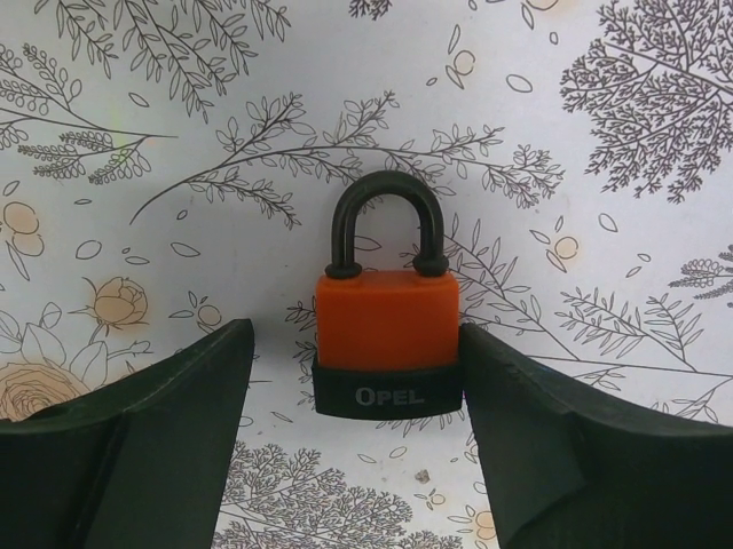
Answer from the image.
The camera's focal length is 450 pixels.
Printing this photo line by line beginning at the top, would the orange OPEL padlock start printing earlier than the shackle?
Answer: no
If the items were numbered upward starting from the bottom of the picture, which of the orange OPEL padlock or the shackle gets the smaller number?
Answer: the orange OPEL padlock
